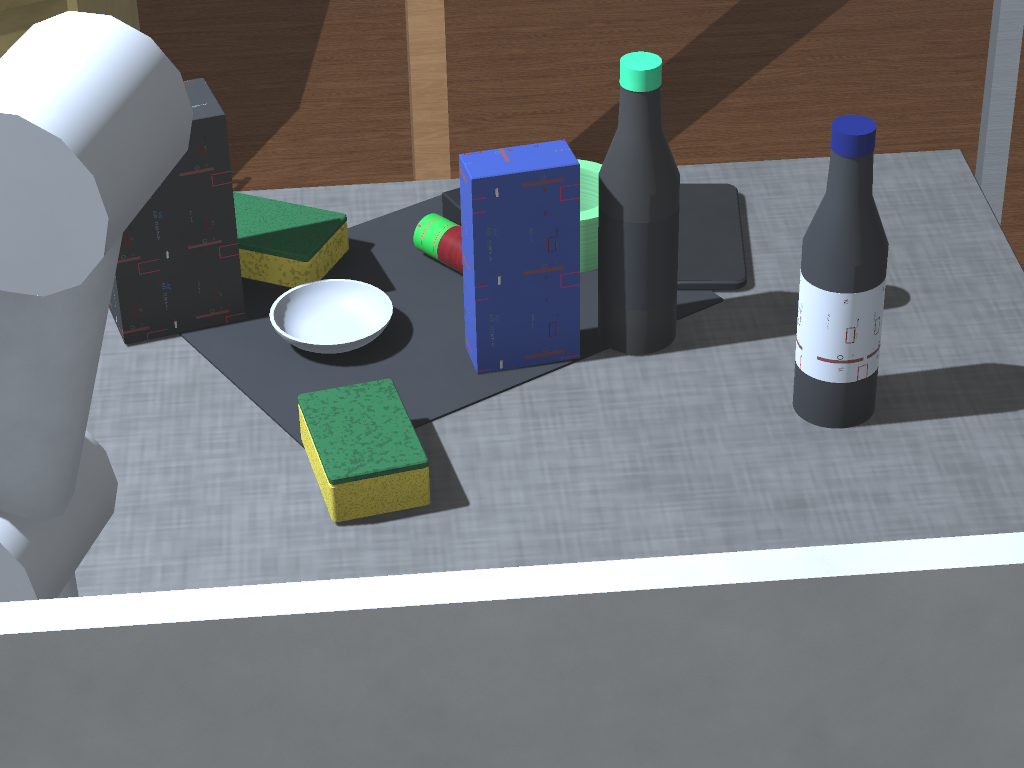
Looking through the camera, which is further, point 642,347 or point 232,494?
point 642,347

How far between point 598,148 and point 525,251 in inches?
84.37

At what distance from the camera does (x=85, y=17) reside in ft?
3.967

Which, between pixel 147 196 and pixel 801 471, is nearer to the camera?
pixel 147 196

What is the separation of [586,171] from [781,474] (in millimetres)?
382

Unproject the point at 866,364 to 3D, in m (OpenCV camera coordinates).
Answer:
(0.253, -0.014, 1.645)

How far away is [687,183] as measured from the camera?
6.471 ft

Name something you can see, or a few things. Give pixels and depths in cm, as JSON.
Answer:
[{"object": "bowl", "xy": [331, 315], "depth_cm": 179.7}]

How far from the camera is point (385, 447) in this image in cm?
159.0

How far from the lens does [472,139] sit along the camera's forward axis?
383.6 centimetres

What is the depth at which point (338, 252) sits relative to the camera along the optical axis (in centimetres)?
186.6

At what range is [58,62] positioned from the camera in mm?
1166

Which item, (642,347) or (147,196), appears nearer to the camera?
(147,196)

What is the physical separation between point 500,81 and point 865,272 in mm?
2467

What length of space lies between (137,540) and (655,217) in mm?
441

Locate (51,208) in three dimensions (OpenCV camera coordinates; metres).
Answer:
(-0.228, -0.087, 1.145)

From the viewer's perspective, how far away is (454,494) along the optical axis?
161.3 cm

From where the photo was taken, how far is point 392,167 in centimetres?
376.1
